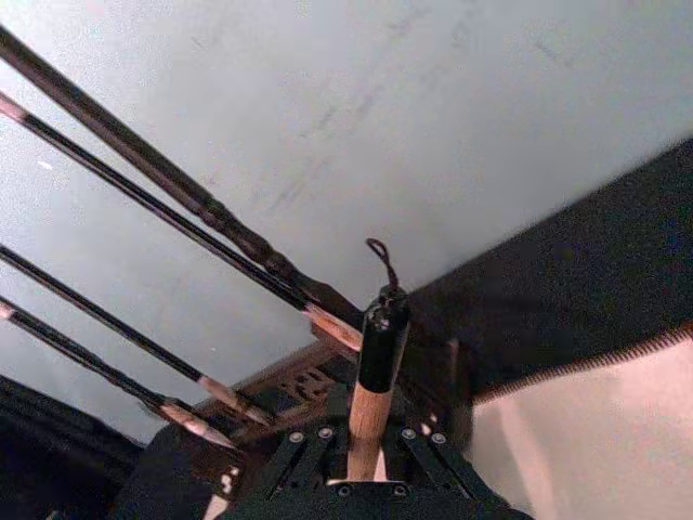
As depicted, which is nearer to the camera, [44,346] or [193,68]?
[193,68]

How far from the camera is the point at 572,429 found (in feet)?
0.709

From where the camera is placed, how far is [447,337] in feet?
1.128

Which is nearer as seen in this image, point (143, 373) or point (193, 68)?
point (193, 68)

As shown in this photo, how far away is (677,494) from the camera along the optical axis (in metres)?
0.170

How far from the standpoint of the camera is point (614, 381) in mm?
214

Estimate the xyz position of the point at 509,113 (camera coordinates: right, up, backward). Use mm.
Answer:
(118, 105, -302)

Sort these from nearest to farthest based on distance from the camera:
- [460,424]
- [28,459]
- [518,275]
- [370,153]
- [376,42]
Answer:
1. [460,424]
2. [376,42]
3. [518,275]
4. [370,153]
5. [28,459]

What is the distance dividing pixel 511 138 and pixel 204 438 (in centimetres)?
36.9

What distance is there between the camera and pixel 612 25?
0.833ft

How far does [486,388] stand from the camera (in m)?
0.277

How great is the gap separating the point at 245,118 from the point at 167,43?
7.8 centimetres

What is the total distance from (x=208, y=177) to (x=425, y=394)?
0.283 metres

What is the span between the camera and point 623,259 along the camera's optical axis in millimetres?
257

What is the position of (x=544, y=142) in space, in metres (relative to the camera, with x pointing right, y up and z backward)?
(0.146, 0.086, -0.310)

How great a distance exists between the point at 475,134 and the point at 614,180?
4.15 inches

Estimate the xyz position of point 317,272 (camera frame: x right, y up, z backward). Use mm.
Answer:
(-28, -13, -460)

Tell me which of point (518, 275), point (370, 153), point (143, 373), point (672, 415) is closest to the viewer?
point (672, 415)

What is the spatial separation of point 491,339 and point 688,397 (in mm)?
126

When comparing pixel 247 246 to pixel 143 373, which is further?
pixel 143 373

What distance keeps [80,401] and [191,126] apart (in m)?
0.783

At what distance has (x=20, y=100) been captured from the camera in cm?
39.4

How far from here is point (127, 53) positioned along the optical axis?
0.338 m
